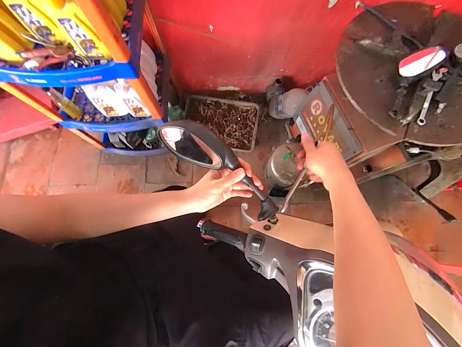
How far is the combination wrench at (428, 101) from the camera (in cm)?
62.9
